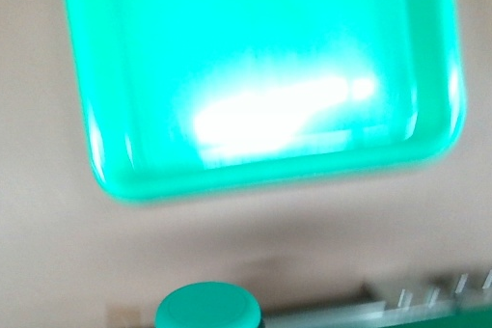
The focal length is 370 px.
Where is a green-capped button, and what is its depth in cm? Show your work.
Position in the image: (204, 316)
Edge pixels: (156, 316), (260, 316)
Size in the image = 260 - 156 = 104 px
Actual size ≈ 3.8 cm
Depth = focal length * actual size / size in the image = 370 * 3.8 / 104 = 13.5 cm
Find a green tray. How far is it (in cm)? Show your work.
Position in the image: (223, 80)
Edge pixels: (80, 88), (458, 47)
Size in the image = sqrt((458 - 80)^2 + (88 - 47)^2) = 380 px
Actual size ≈ 25.8 cm
Depth = focal length * actual size / size in the image = 370 * 25.8 / 380 = 25.1 cm
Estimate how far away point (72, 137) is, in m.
0.298
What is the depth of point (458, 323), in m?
0.205
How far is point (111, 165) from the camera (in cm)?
27.6
